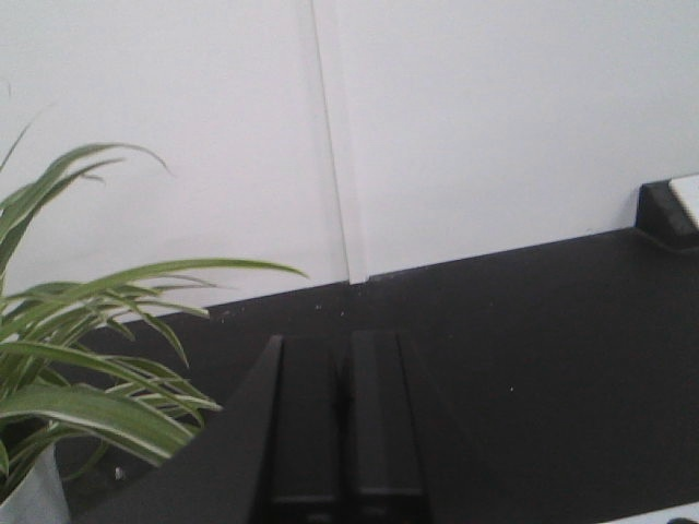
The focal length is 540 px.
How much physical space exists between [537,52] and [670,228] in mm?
310

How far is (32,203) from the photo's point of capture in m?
0.433

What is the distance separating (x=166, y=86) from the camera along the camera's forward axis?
0.650 meters

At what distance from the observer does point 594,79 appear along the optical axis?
728 mm

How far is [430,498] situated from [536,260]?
75.9 cm

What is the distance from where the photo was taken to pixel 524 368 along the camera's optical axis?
57.5cm

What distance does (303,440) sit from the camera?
3.32 inches

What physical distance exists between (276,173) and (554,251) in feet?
1.376

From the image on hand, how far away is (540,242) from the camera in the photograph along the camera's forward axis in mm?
820

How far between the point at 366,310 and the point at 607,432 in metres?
0.316

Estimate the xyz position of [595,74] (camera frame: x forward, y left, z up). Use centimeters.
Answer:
(72.6, -34.2, 22.0)

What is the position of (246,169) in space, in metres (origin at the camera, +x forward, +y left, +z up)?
(0.704, 0.123, 0.091)

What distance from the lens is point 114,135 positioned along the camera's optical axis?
66.4 centimetres

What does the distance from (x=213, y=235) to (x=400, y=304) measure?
0.271 metres

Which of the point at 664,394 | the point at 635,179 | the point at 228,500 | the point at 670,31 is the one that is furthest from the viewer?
the point at 635,179

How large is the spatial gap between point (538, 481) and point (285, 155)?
1.533 ft

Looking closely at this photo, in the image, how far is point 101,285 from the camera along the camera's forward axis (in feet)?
1.153

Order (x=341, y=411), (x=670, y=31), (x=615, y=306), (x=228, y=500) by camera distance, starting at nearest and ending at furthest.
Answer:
(x=228, y=500), (x=341, y=411), (x=615, y=306), (x=670, y=31)

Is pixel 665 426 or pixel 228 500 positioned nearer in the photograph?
pixel 228 500

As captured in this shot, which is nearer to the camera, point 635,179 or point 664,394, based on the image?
point 664,394

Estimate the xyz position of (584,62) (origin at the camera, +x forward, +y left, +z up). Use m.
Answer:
(0.716, -0.323, 0.233)

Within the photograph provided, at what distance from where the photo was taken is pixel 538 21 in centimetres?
68.6

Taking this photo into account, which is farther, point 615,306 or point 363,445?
point 615,306
